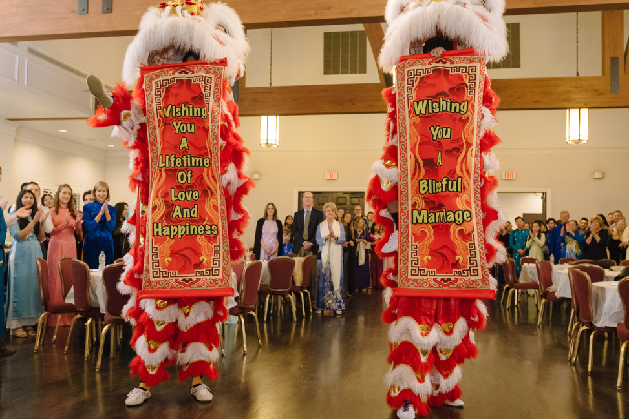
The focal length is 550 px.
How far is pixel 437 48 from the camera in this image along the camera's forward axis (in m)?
2.85

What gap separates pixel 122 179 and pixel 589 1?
12.0 m

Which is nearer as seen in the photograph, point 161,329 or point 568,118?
point 161,329

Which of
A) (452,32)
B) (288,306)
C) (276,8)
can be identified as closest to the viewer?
(452,32)

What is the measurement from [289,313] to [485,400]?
13.9ft

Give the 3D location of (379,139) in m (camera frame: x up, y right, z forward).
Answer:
(1.65, 1.52, 13.07)

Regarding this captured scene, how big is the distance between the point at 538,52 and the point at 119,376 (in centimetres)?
1193

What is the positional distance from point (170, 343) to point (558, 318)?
590 centimetres

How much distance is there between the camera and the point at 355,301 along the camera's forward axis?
8.79 meters

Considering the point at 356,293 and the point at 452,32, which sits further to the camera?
the point at 356,293

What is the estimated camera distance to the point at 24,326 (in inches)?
209

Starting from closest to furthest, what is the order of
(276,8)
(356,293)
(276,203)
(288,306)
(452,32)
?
(452,32) < (276,8) < (288,306) < (356,293) < (276,203)

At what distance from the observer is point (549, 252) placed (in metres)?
10.6

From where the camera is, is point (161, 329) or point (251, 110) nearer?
point (161, 329)

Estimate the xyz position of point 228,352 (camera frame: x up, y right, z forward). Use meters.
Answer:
(-1.18, -0.71, 4.50)

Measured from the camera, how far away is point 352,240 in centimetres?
876

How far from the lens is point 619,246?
27.1 ft

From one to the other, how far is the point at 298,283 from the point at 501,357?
3075mm

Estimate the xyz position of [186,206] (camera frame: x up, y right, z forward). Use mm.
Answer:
(14, -709, 3041)

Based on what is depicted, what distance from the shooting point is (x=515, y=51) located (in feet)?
41.8

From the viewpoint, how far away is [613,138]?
40.5 feet

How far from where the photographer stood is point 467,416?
9.63 feet

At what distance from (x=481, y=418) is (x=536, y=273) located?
5326 millimetres
